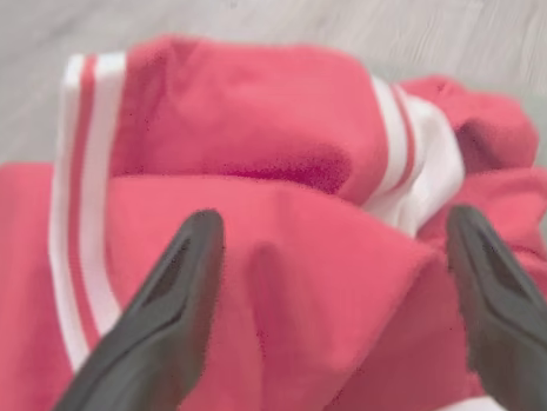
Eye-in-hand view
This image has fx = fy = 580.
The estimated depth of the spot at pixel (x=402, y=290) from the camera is 114 mm.
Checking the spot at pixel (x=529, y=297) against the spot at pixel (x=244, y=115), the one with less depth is the spot at pixel (x=529, y=297).
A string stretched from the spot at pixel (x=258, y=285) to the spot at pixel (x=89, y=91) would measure 66 mm.
